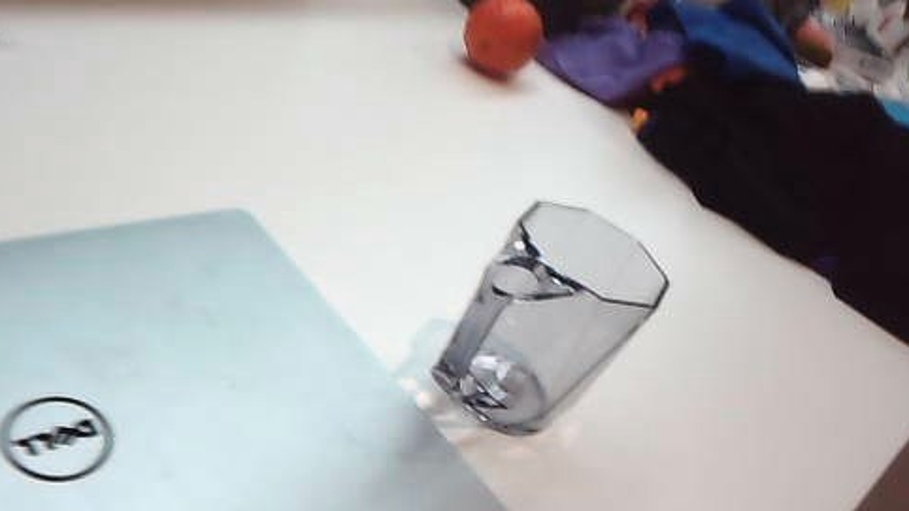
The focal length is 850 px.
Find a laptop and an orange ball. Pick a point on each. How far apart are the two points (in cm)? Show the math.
Laptop: at (89, 430), depth ~ 33.4 cm
Orange ball: at (504, 31), depth ~ 82.1 cm
Gap in the image plane ~ 38.8 cm
Depth gap = 82.1 - 33.4 = 48.7 cm
Distance = sqrt(gap in the image plane**2 + depth gap**2) = sqrt(38.8**2 + 48.7**2) = 62.3 cm
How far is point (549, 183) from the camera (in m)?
0.709
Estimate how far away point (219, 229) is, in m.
0.466
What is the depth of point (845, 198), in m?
0.757
